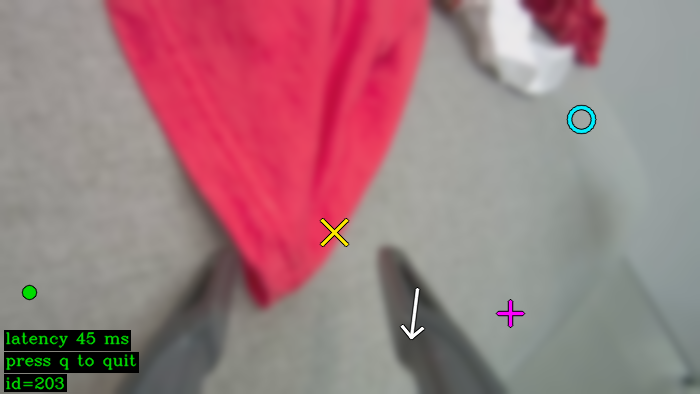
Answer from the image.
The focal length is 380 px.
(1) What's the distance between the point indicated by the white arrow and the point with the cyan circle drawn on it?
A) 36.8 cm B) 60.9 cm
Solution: A
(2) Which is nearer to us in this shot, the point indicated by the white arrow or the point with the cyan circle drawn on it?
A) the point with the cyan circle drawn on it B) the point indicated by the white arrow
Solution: B
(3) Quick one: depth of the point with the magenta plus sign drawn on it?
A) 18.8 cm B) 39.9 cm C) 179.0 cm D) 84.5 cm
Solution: A
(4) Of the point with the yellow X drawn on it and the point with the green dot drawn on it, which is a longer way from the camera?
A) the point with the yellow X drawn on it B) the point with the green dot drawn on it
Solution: A
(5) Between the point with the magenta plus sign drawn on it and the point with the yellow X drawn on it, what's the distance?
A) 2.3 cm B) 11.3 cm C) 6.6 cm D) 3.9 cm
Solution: B
